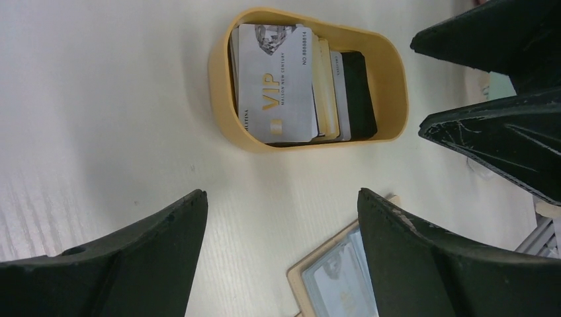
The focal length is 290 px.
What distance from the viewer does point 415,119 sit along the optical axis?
0.360m

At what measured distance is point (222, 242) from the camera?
0.216 m

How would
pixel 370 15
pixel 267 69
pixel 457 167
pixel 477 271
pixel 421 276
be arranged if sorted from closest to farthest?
1. pixel 477 271
2. pixel 421 276
3. pixel 267 69
4. pixel 370 15
5. pixel 457 167

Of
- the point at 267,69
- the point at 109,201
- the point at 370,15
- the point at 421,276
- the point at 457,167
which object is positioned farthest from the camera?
the point at 457,167

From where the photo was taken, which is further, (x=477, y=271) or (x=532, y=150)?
(x=532, y=150)

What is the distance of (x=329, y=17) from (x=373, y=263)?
25.3cm

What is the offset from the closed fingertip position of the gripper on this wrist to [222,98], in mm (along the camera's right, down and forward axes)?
(-41, -61, 47)

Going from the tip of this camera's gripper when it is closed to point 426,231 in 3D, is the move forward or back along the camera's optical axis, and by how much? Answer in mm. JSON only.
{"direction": "back", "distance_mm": 61}

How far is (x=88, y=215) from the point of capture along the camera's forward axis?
0.172 m

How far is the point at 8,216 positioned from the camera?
0.153 metres

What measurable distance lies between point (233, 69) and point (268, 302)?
18.7 centimetres

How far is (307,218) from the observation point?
0.260 meters

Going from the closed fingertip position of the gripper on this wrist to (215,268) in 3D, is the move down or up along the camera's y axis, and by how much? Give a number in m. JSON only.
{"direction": "down", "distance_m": 0.063}

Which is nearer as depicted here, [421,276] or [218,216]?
[421,276]

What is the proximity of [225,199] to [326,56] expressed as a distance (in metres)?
0.145

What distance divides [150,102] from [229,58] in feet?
0.212

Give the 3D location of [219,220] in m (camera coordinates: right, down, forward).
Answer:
(-0.050, 0.046, 0.215)

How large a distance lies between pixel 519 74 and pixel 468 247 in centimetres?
19.3

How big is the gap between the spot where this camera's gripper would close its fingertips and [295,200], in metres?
0.107

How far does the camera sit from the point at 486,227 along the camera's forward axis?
17.60 inches

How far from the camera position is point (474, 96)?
17.62 inches

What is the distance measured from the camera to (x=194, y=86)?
21.1 cm

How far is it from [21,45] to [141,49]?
2.41 inches

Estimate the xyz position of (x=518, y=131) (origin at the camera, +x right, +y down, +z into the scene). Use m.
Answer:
(0.109, -0.013, 0.132)

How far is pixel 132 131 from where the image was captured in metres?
0.187

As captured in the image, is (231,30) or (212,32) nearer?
(231,30)

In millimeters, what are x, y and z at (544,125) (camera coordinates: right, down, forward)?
(117, -15, 127)
